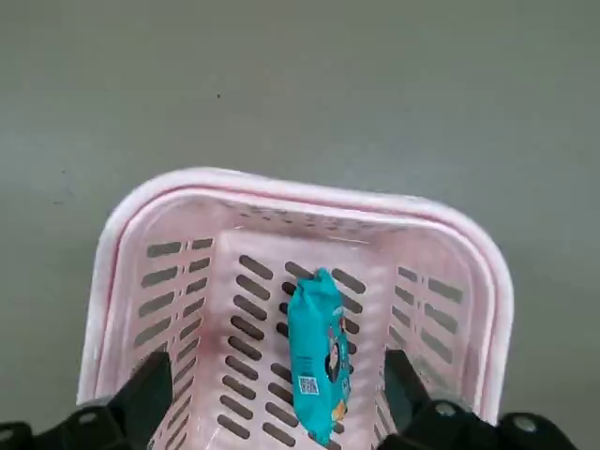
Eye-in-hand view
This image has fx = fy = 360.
What's the z-distance of pixel (51, 148) from the camera?

32.3 cm

Work out how far pixel (494, 293) is from the camera's viewpoint.

16.8 cm

What is the distance between pixel (278, 69) and pixel (51, 148), measured point to point?

21.6 cm

camera to pixel (547, 302) distance pls

32.0 cm

For the log: distance between pixel (236, 84) and pixel (410, 333)?

25.0 cm

Length of the straight line joining pixel (547, 302) and pixel (202, 345)?

30.7 cm

Compute the depth of pixel (410, 333) in camera coordinates.

25.6 cm

What distance separates pixel (278, 69) from the camera?

32.0 cm

